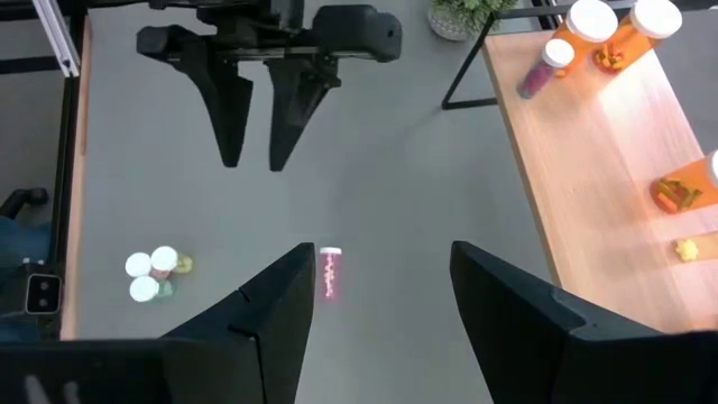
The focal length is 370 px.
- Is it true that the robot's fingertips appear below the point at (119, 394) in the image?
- no
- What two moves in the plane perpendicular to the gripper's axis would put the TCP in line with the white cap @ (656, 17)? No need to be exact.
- 271 millimetres right; 97 millimetres up
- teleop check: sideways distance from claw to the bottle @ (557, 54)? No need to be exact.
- 175 millimetres right
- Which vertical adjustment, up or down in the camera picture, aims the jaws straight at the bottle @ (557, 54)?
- up
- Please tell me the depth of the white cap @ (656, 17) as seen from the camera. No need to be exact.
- 339 millimetres
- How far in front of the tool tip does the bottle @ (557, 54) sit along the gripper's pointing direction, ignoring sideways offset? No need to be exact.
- 266 millimetres
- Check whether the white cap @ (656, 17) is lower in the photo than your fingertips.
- no
